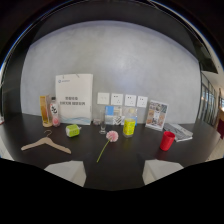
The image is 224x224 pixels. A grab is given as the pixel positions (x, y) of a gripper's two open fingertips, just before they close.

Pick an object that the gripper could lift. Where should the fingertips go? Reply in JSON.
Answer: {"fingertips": [[65, 132], [79, 129]]}

